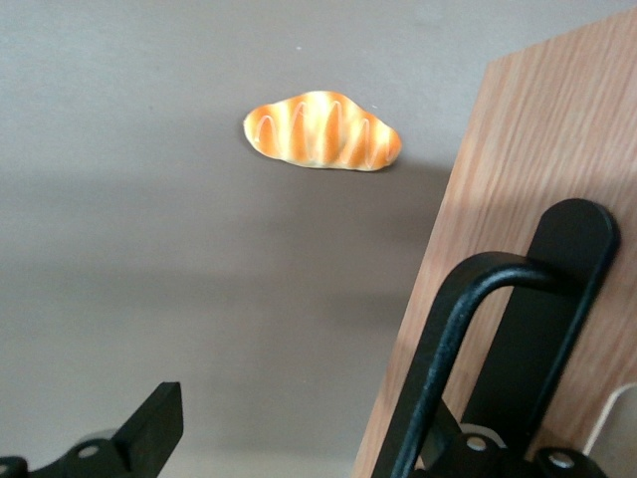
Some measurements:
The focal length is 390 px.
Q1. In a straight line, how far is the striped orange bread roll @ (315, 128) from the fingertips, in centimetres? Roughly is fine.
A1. 20 centimetres

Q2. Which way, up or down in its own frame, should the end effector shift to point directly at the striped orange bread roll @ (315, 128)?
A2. up

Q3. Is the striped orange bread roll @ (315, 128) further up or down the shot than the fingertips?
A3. up

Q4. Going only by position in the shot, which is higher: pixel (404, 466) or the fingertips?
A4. the fingertips

